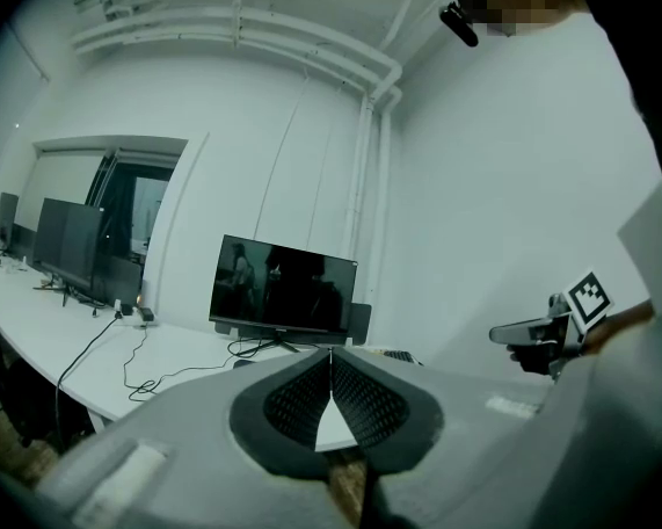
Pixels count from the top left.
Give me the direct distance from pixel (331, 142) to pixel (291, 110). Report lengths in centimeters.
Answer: 38.9 cm
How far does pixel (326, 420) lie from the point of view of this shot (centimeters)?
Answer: 35.7 cm
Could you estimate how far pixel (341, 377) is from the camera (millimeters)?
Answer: 93 mm
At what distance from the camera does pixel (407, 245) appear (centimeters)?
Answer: 117.2 cm
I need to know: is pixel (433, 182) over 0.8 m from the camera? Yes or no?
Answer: Yes
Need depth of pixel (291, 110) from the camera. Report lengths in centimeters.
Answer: 102.7 cm
